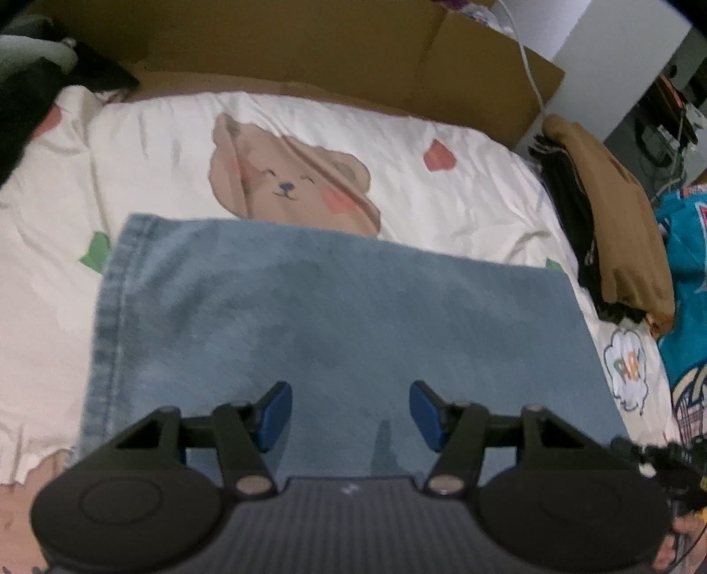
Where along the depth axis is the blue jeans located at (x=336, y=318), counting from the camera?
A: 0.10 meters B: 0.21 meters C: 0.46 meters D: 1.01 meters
B

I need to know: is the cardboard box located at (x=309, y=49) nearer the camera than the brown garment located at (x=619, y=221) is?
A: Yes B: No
B

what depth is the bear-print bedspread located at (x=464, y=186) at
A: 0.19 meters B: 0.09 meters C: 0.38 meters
C

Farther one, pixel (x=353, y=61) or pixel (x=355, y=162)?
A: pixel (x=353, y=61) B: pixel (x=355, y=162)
A

